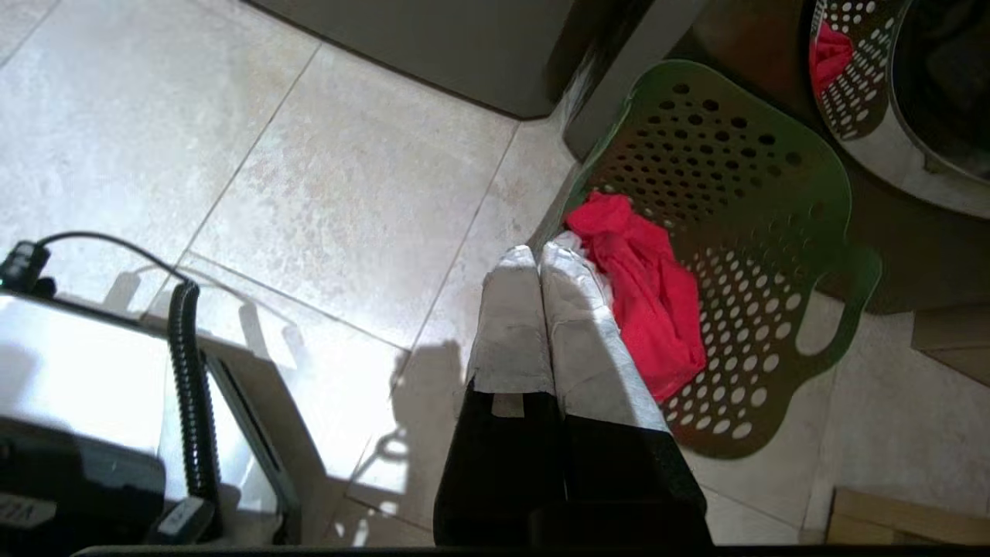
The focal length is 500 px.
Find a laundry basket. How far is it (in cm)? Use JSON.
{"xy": [727, 172], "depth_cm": 64.2}
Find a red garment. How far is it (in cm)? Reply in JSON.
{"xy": [627, 244], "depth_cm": 65.2}
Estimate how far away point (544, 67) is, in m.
0.68
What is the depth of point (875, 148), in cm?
52.8
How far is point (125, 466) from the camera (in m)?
0.40
